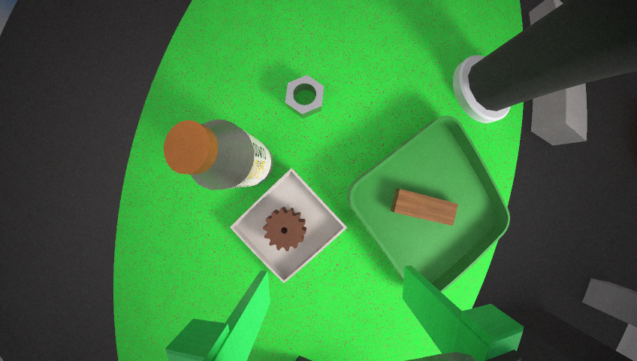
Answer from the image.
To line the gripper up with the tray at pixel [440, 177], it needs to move thirteen centimetres to the right.
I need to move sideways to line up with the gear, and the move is five centimetres to the left.
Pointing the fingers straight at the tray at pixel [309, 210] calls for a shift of two centimetres to the left and four centimetres up.
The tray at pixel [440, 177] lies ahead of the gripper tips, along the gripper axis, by twelve centimetres.
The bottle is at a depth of fifteen centimetres.
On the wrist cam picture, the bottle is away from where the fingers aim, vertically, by eight centimetres up.
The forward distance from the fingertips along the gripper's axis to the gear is ten centimetres.
